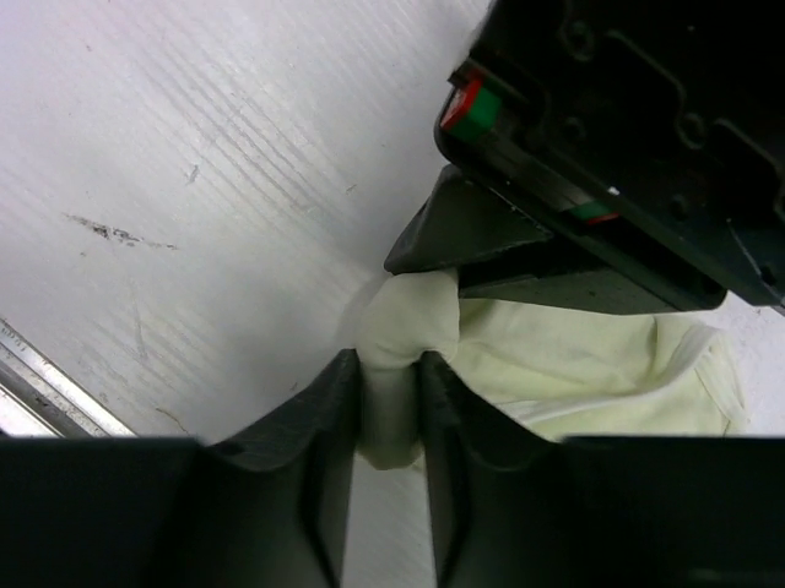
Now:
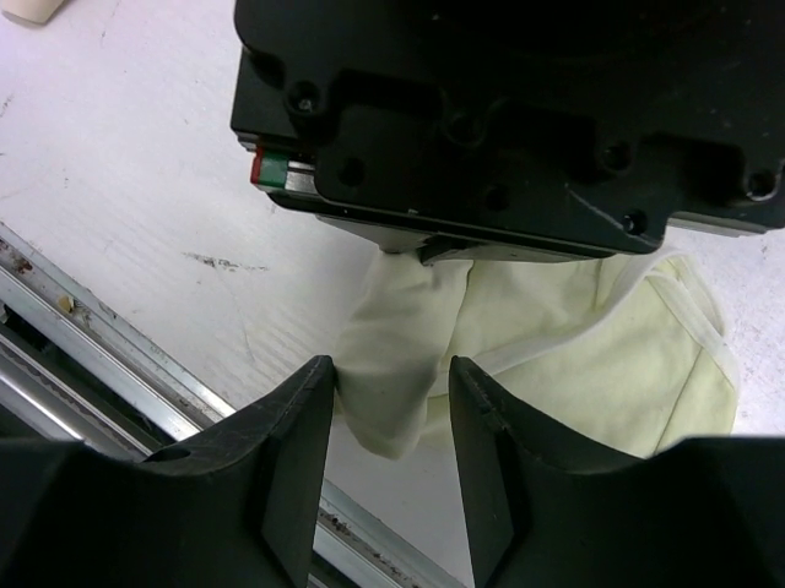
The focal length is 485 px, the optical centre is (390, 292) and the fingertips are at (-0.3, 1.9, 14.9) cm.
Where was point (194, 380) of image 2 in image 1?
[61, 375]
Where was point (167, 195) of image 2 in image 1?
[50, 138]
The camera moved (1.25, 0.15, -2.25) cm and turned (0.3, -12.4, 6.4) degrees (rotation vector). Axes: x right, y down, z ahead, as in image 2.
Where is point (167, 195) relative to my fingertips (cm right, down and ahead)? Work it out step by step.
Same point in image 1: (50, 138)
Lens distortion: small
With the camera's turn undone = (50, 138) rotated by (-0.3, 12.4, -6.4) degrees = (176, 187)
Disparity in x = 176 − 167 = 9 px, too small to triangulate
Depth ≈ 17.6 cm
Right of the camera = (x − centre x) × depth / focal length = (167 − 390) × 17.6 / 485 = -8.1 cm
Down from the camera = (y − centre y) × depth / focal length = (195 − 292) × 17.6 / 485 = -3.5 cm
Offset = (right, down, depth) − fingertips = (-8.1, -3.5, 17.6) − (-0.3, 1.9, 14.9) = (-7.8, -5.4, 2.7) cm
Between the fingers? no
